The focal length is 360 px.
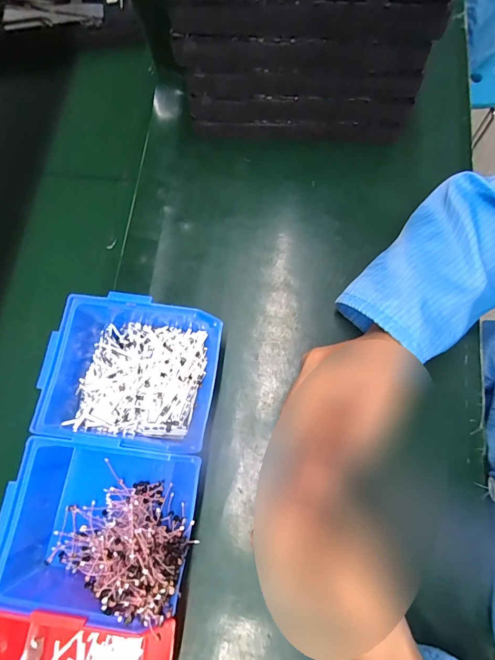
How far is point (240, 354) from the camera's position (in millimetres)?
376

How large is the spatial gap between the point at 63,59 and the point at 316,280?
499mm

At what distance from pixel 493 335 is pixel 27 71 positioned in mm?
750

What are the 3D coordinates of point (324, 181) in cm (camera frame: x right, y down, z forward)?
(9.1, -17.3, 41.8)

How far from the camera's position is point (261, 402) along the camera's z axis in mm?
360

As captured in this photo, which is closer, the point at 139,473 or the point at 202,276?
the point at 139,473

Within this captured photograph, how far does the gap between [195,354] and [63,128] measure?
343 millimetres

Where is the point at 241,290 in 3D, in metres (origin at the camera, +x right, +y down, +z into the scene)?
(-0.004, -0.043, 0.394)

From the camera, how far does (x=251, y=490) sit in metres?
0.338

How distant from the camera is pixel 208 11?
1.059 feet

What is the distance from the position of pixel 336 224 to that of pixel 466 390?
0.225 meters

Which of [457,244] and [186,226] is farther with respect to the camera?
[186,226]

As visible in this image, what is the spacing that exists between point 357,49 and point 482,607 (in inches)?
20.39

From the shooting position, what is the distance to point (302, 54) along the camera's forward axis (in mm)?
348

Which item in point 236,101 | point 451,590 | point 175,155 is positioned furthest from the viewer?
point 175,155

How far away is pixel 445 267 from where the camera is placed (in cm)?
31.3

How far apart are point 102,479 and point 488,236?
0.421 m

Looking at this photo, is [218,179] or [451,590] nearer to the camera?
[451,590]

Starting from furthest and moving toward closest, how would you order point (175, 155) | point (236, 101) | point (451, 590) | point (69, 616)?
1. point (175, 155)
2. point (236, 101)
3. point (451, 590)
4. point (69, 616)

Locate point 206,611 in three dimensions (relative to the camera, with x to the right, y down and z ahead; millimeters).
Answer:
(-35, 247, 312)

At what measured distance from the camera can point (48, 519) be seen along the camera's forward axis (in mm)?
336

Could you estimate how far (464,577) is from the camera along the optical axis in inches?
12.36

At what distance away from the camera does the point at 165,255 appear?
0.410 m
